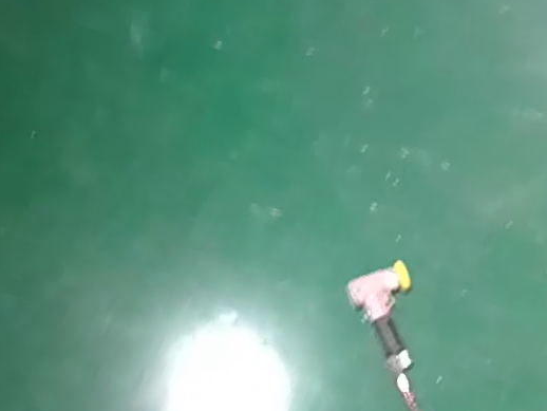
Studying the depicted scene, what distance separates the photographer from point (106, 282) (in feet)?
3.456

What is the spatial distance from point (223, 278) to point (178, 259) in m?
0.083

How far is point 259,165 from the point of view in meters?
1.118

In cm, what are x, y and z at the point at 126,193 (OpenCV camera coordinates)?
(-26.3, -2.1, 110.6)

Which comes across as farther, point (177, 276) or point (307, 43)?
point (307, 43)

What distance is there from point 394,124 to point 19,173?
0.830 meters

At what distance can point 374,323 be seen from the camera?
1031 mm

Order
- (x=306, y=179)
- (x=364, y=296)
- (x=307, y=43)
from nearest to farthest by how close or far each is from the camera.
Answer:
(x=364, y=296) < (x=306, y=179) < (x=307, y=43)

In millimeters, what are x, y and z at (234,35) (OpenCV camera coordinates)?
(-79, -346, 1257)

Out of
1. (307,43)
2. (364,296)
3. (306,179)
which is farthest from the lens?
(307,43)

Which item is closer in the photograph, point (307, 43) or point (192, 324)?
point (192, 324)

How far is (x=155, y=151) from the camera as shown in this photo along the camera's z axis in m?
1.117

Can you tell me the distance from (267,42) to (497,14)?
480mm

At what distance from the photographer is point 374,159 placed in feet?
3.782

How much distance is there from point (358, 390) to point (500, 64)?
70.9 cm

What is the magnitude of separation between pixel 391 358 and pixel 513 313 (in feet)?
0.726

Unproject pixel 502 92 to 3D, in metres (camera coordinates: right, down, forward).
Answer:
(0.457, -0.226, 1.232)

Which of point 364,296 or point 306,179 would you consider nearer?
point 364,296

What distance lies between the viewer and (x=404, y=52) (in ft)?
4.154

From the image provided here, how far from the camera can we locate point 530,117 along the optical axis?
3.944 ft

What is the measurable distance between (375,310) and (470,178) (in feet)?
1.065

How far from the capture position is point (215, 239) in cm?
109.3

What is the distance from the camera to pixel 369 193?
1.128 metres
